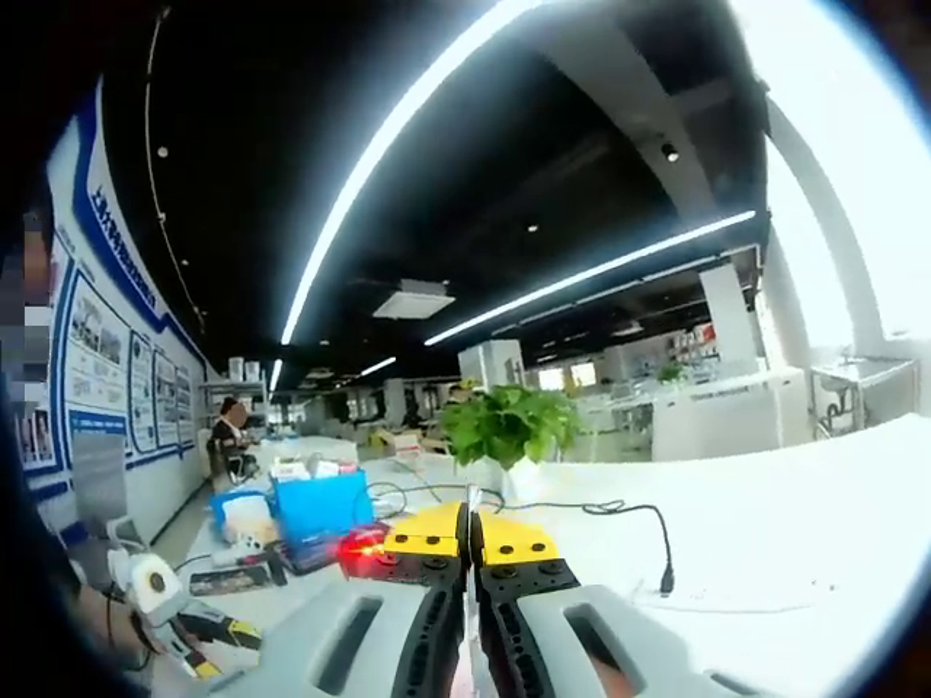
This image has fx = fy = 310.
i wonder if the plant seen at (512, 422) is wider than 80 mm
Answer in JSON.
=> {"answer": true}
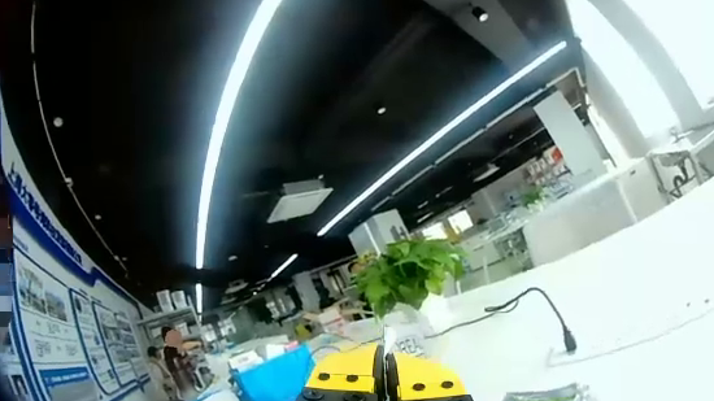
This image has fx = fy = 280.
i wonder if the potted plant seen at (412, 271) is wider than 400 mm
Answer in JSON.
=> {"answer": false}
